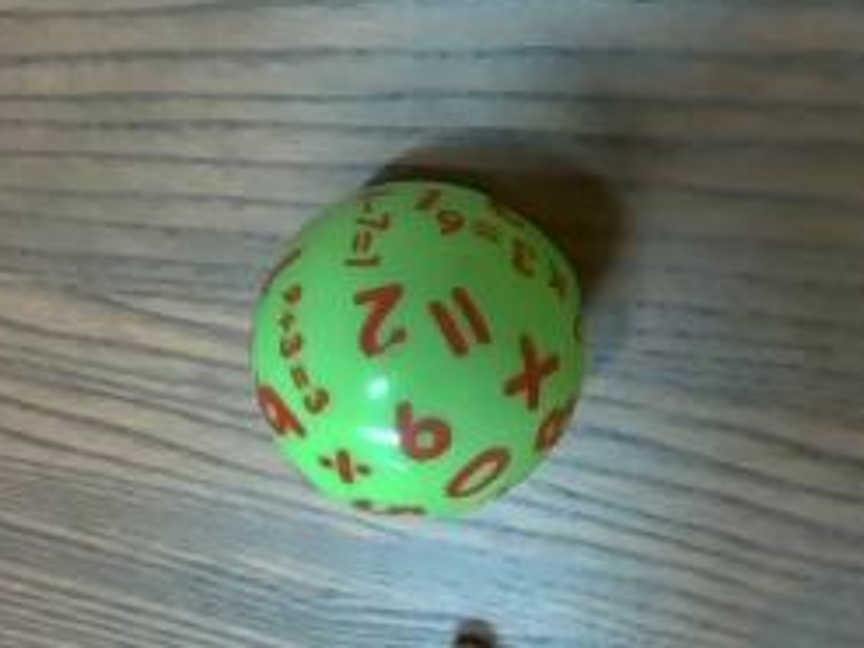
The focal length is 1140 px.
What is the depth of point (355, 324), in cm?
19.7
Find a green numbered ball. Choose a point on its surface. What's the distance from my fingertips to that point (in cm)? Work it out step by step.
Where the fingertips would meet: pixel (456, 630), depth: about 9.5 cm
Green numbered ball: pixel (418, 327), depth: about 19.5 cm
Forward = object depth - fingertip depth = 19.5 - 9.5 = 10.0 cm
Right of the fingertips: about -0.7 cm
Down from the fingertips: about -1.5 cm
Straight-line distance = sqrt(forward^2 + right^2 + down^2) = sqrt(10.0^2 + (-0.7)^2 + (-1.5)^2) = 10.1 cm
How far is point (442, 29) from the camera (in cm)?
24.1
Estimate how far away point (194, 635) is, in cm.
30.5
